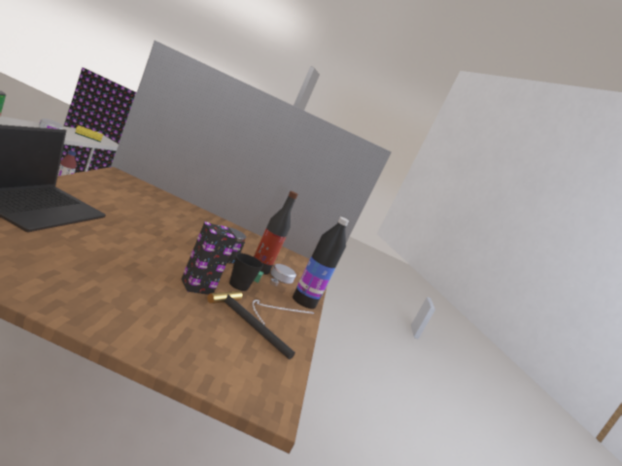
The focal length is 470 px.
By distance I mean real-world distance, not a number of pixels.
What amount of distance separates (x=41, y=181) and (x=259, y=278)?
73.8 cm

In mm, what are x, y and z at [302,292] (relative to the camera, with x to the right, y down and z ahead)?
(-27, 193, 1514)

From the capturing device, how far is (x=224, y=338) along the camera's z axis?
1.143 m

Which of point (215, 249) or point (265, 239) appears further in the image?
point (265, 239)

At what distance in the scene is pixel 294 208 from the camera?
77.44 inches

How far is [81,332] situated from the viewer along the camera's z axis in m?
0.933

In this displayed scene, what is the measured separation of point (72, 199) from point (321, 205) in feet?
3.039

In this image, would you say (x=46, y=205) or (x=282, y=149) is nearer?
(x=46, y=205)

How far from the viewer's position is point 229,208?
199.6cm

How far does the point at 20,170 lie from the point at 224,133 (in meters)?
0.783

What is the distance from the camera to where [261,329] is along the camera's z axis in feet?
4.009

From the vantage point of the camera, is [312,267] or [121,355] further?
[312,267]

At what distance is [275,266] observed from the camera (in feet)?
5.397

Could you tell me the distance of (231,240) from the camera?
1.268 metres

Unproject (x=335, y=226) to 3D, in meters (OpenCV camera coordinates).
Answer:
(0.078, -0.020, 1.483)

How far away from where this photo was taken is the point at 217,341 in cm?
111.7

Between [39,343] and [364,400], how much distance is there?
1602 mm
